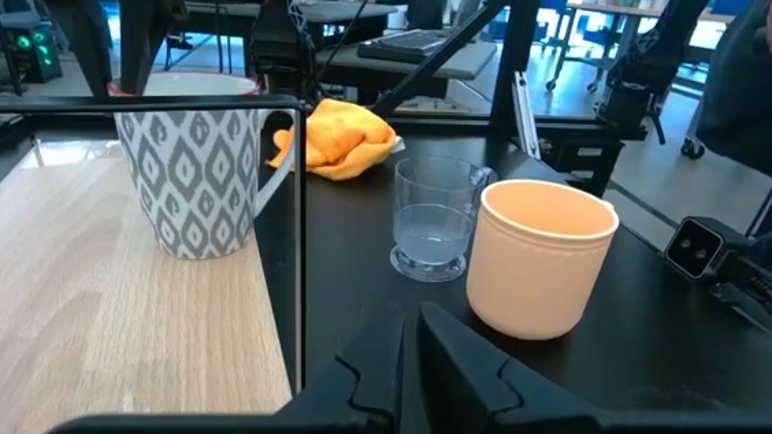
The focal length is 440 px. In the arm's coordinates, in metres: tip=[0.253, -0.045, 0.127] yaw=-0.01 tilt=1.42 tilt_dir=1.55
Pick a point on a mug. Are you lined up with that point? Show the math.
Mug: pixel (534, 238)
Where the gripper would land if lowered vertically: below the image
Gap right in the image: about 0.090 m
Gap up in the image: about 0.143 m
Image right, in the arm's axes = (cos(yaw), sin(yaw)) = (cos(-0.01), sin(-0.01)) = (1.000, -0.010)
Image up, in the arm's axes = (-sin(yaw), cos(yaw)) = (0.010, 1.000)
Move = gap right * image right + gap up * image up = 0.090 * (1.000, -0.010) + 0.143 * (0.010, 1.000) = (0.091, 0.142) m
Goal = tip + move = (0.253, -0.045) + (0.091, 0.142) = (0.344, 0.097) m
Length of the move = sqrt(0.091^2 + 0.142^2) = 0.169 m
Lined up (within 0.02 m)? 0.169 >= 0.02, so no
